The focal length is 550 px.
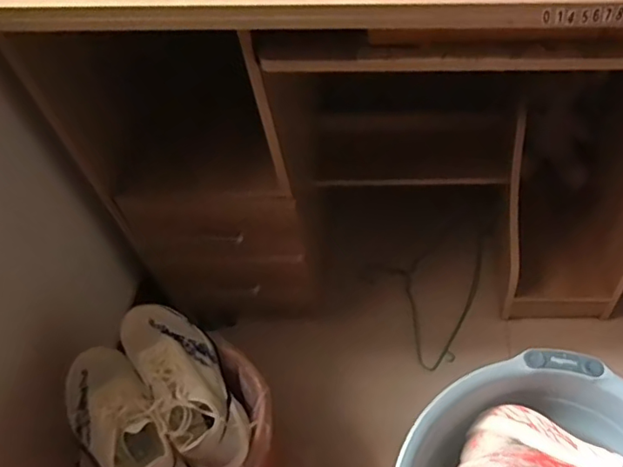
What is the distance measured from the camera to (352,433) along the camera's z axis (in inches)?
41.84

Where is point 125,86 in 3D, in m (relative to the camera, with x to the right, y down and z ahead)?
(-0.267, -0.213, 0.920)

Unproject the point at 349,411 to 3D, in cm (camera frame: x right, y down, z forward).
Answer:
(7.9, 36.1, 108.0)

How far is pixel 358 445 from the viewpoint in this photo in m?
1.053

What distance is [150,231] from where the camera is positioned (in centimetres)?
104.8

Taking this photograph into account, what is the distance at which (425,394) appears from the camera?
3.647 feet

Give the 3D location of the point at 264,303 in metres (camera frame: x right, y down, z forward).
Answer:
(-0.088, 0.149, 1.149)

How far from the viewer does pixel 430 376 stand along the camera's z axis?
1.126 meters

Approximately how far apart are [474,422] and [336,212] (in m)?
0.695

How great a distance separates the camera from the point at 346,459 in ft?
3.397

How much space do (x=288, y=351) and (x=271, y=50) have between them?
0.575 meters

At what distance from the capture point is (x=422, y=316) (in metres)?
1.219

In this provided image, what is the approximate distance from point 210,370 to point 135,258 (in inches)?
14.94

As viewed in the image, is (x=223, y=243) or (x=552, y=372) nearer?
(x=552, y=372)

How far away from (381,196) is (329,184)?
21.7 cm

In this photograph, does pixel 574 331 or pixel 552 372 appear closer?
pixel 552 372

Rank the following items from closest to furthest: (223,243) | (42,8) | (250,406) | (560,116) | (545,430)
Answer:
1. (545,430)
2. (42,8)
3. (250,406)
4. (223,243)
5. (560,116)

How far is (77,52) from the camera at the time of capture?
2.845 feet

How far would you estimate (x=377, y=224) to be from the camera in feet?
4.236

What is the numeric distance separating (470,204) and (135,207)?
76.8 centimetres

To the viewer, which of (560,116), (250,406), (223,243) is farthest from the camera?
(560,116)

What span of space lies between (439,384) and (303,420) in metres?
0.298

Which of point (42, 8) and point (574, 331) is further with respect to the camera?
point (574, 331)
